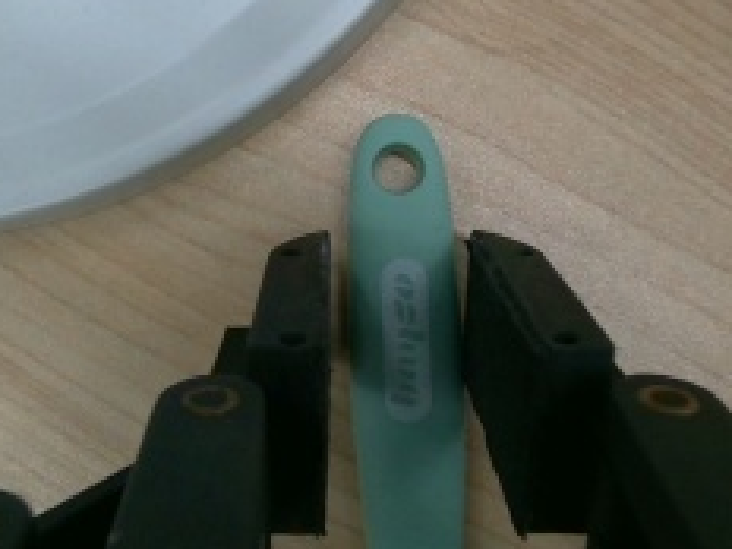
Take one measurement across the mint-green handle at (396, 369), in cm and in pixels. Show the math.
Real size ≈ 1.3 cm
Opposite edges: (355, 371), (456, 367)
Size in pixels = √((456 - 355)² + (371 - 367)²) = 101 px
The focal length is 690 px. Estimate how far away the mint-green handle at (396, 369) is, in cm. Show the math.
Distance = focal length × real size / size in pixels = 690 × 1.3 / 101 = 8.9 cm
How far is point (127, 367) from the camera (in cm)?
11.3
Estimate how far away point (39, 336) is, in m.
0.114
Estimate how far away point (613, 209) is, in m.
0.112
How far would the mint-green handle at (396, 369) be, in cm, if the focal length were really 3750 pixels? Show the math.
Distance = focal length × real size / size in pixels = 3750 × 1.3 / 101 = 48.3 cm
